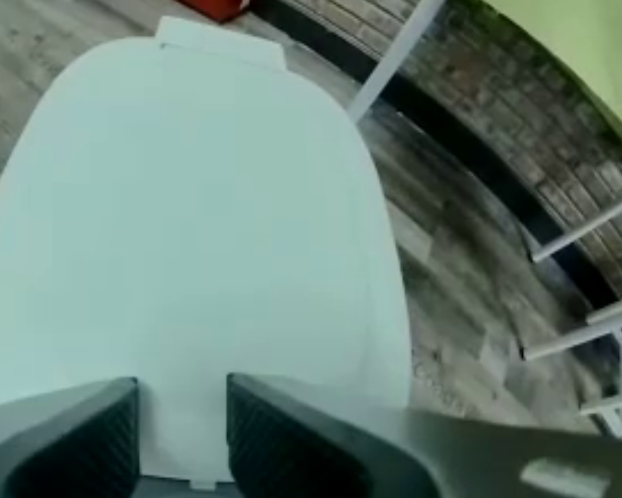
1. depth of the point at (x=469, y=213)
~105.2 cm
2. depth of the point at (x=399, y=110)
~111.4 cm
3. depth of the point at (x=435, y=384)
~73.2 cm
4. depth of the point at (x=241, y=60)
~22.0 cm
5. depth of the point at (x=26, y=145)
~12.3 cm
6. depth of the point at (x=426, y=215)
~93.8 cm
